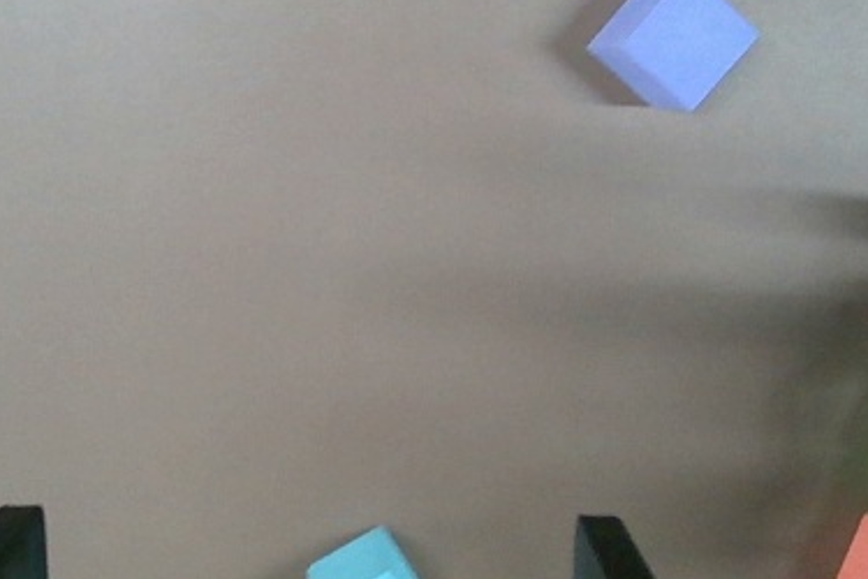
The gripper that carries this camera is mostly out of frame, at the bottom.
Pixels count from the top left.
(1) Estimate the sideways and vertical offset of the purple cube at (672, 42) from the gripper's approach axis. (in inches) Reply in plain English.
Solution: The alignment correction needed for the purple cube at (672, 42) in the gripper's frame is 7.4 inches right and 5.3 inches up.
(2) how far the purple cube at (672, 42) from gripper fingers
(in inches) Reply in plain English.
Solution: The gap from the gripper tips to the purple cube at (672, 42) is around 17.2 inches.
